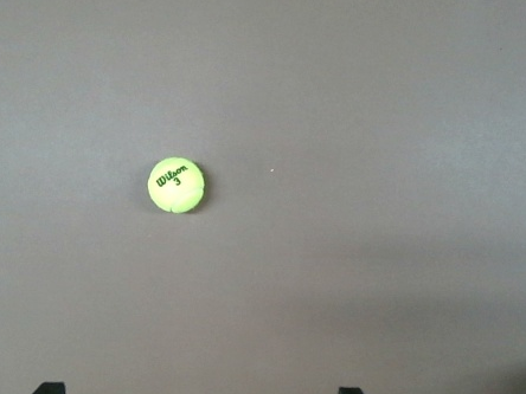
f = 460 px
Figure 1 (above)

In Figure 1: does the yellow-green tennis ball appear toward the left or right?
left

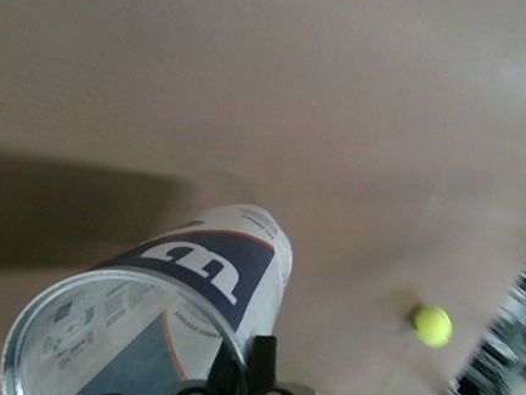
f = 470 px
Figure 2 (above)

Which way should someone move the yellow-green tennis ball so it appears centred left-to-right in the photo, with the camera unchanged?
left

